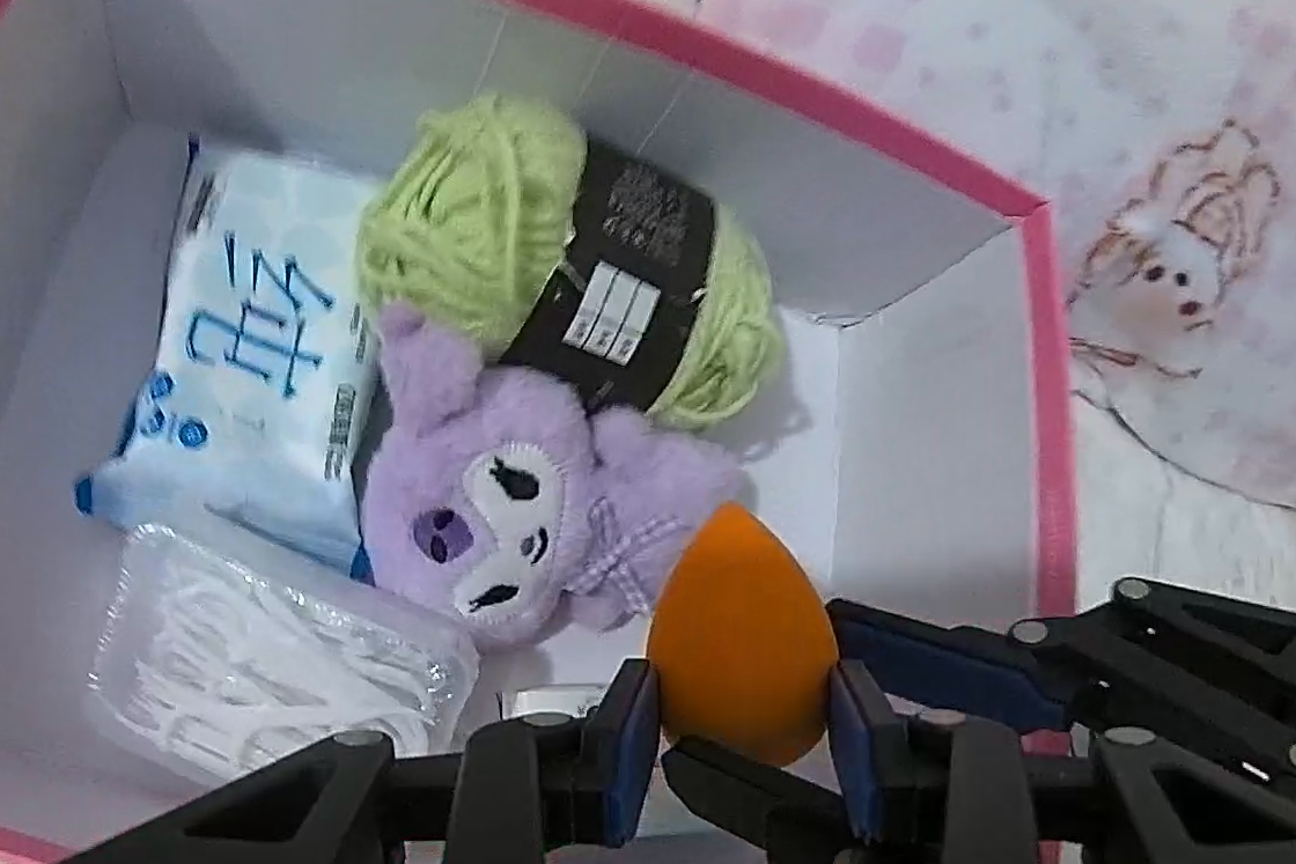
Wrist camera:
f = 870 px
Of the two upright gridlines in a rule-of-thirds overlay, which one, right or left, is more distant from the blue-white tissue pack?
=> right
Where would you grab the blue-white tissue pack, its left or right side, to pull it in toward the middle of the image?
=> right
Someone sees this photo directly on a screen. Which half, left or right, should they look at to find the part of the pink box at [220, 29]?
=> left
To slide the orange egg-shaped makeup sponge away from the purple plush, which way should I push it, left or right, from the camera's view?
=> right
With x increasing rightward in the image, would sorting the list [the orange egg-shaped makeup sponge, the purple plush] by ascending x leave it unchanged?
=> no
